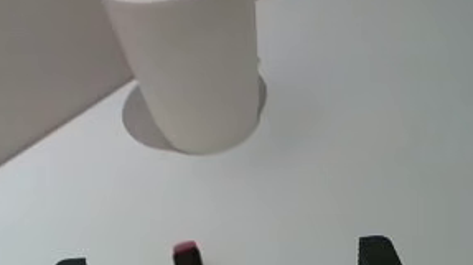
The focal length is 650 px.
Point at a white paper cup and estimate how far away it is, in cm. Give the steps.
Position in the image: (187, 35)
Endpoints: (120, 38), (257, 36)
Span in pixels = √((257 − 120)² + (38 − 36)²) = 137 px
Physical span ≈ 7.3 cm
Distance from the camera = focal length × physical span / span in pixels = 650 × 7.3 / 137 = 34.6 cm
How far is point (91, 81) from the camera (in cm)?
43.2
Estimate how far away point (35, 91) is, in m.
0.403
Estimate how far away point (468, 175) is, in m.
0.337
